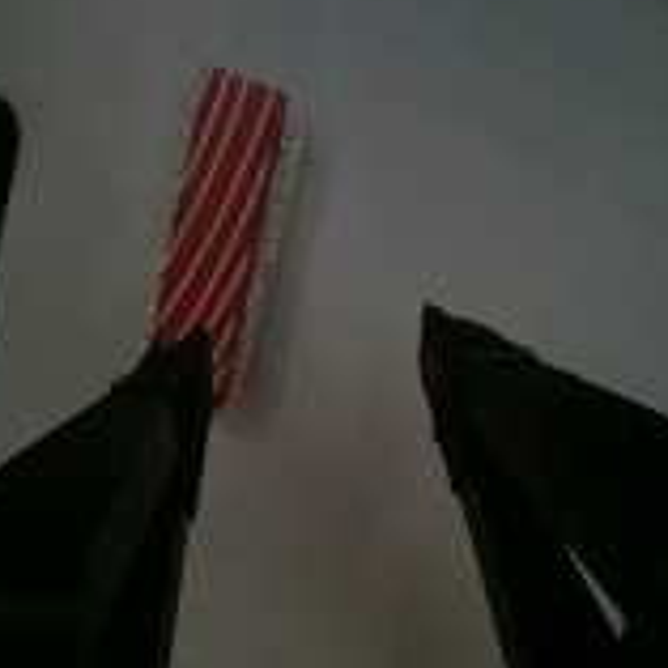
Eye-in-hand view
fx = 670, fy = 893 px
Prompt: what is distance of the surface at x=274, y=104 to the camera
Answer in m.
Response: 0.21 meters

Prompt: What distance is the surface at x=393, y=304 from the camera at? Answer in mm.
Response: 233 millimeters

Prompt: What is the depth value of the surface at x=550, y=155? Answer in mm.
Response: 220 millimeters

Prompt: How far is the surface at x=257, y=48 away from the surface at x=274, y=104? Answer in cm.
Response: 3 centimeters

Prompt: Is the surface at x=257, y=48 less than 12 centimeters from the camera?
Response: no

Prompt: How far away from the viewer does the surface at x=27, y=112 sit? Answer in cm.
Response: 24 centimeters

